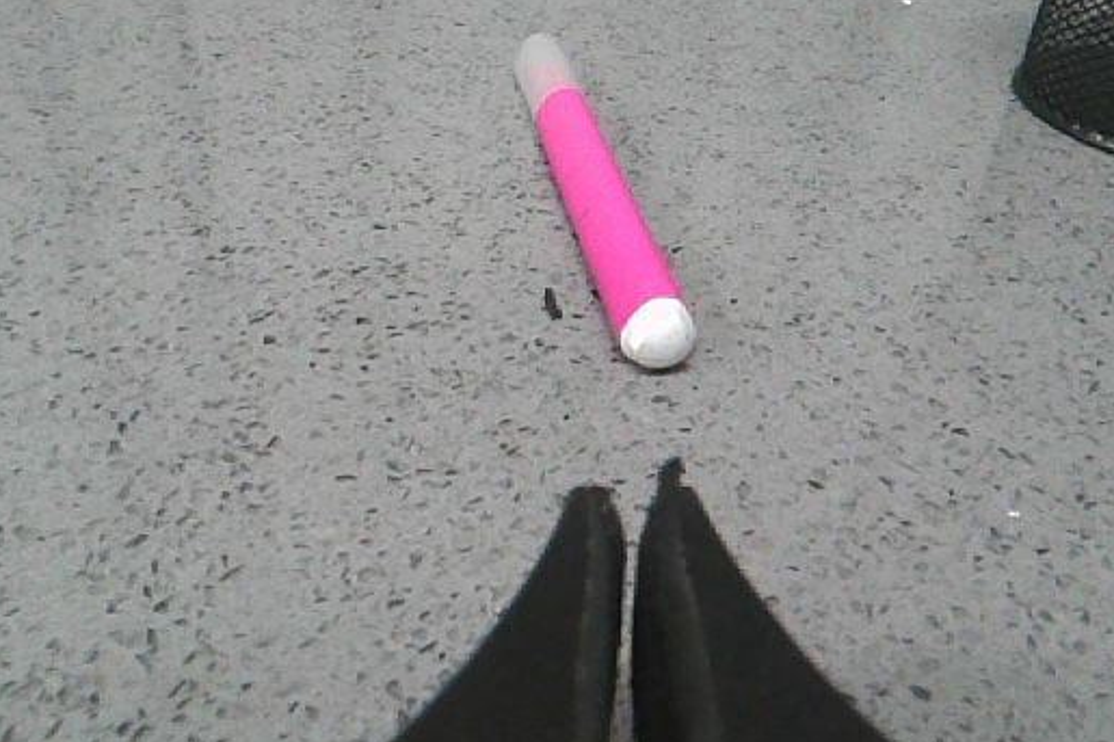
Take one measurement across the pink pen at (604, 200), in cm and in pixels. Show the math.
True size ~ 1.5 cm
Endpoints: (569, 215), (631, 189)
Apparent size = sqrt((631 - 569)**2 + (215 - 189)**2) = 67 px
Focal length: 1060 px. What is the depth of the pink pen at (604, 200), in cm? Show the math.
Distance from the camera = focal length * true size / apparent size = 1060 * 1.5 / 67 = 23.7 cm
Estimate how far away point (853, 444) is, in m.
0.198
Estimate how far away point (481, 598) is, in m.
0.163
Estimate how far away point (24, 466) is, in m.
0.177
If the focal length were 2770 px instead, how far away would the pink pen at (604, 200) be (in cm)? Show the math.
Distance from the camera = focal length * true size / apparent size = 2770 * 1.5 / 67 = 62.0 cm
